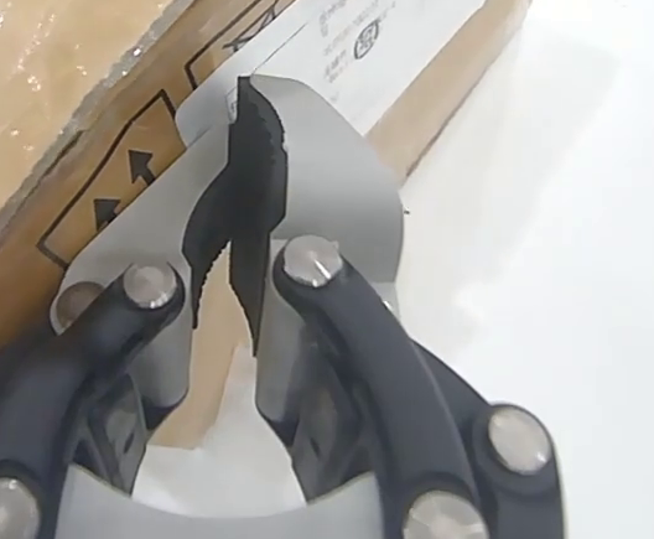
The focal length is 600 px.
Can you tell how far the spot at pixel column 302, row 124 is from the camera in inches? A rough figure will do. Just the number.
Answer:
4
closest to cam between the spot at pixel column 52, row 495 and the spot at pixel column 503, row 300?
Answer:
spot at pixel column 52, row 495
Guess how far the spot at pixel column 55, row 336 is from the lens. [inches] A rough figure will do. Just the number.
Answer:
3
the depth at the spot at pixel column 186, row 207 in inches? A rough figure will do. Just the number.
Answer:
4
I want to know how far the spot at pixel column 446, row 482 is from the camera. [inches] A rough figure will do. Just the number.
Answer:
3
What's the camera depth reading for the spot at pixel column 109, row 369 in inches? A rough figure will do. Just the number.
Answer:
3
